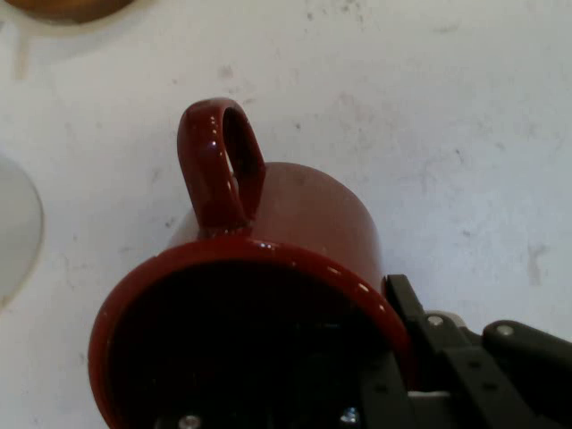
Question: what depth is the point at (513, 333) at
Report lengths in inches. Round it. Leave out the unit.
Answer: 5

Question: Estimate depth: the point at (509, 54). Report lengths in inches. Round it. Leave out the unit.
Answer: 12

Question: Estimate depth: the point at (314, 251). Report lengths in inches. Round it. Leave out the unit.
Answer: 5

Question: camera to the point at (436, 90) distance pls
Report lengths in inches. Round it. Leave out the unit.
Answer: 12

